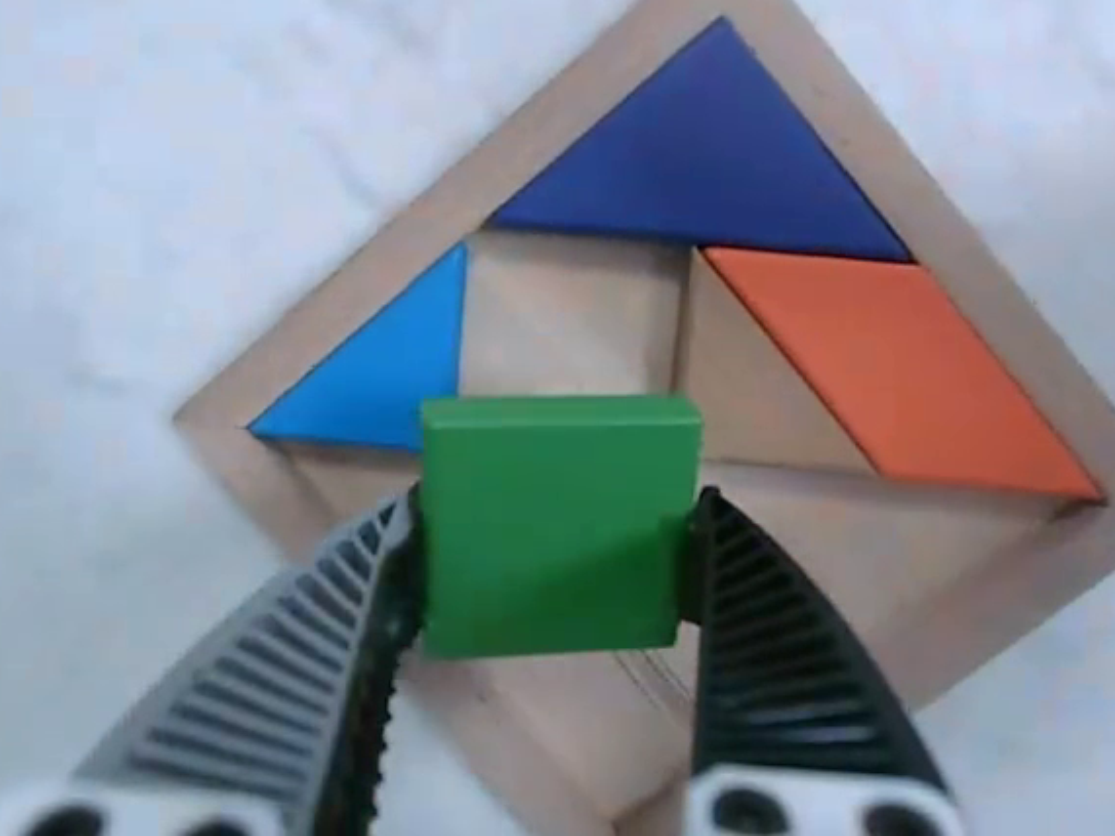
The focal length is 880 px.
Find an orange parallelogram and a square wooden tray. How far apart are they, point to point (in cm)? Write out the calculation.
Orange parallelogram: pixel (893, 368), depth ≈ 14.2 cm
Square wooden tray: pixel (317, 331), depth ≈ 15.0 cm
Difference across the image ≈ 9.4 cm
Depth difference = 15.0 - 14.2 = 0.8 cm
Straight-line distance = sqrt(difference across the image^2 + depth difference^2) = sqrt(9.4^2 + 0.8^2) = 9.4 cm
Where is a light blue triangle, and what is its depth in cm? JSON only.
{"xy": [385, 368], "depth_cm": 14.9}
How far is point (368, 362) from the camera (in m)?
0.149
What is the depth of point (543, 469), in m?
0.113
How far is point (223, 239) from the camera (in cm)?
15.5
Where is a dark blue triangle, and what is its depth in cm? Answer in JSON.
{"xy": [709, 151], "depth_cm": 13.9}
